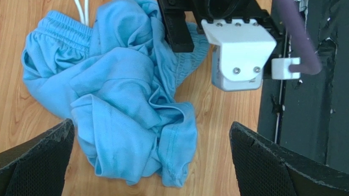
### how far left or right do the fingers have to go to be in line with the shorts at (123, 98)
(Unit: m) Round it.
Left: 0.04 meters.

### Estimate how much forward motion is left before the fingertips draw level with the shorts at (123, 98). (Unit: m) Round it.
0.13 meters.

